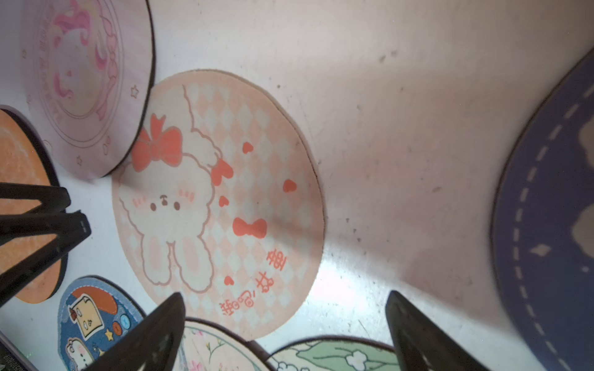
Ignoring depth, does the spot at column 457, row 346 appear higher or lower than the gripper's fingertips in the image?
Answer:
Lower
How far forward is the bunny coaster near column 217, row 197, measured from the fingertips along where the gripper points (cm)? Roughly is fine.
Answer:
6 cm
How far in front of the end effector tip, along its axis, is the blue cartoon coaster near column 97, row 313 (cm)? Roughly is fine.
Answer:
7 cm
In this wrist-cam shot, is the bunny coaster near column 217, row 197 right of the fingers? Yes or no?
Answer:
No
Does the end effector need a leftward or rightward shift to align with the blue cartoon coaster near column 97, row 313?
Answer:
Left
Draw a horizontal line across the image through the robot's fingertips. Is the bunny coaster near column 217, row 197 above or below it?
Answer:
Above
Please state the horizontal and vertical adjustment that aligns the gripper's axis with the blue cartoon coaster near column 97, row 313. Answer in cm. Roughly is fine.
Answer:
Left by 19 cm, then down by 11 cm
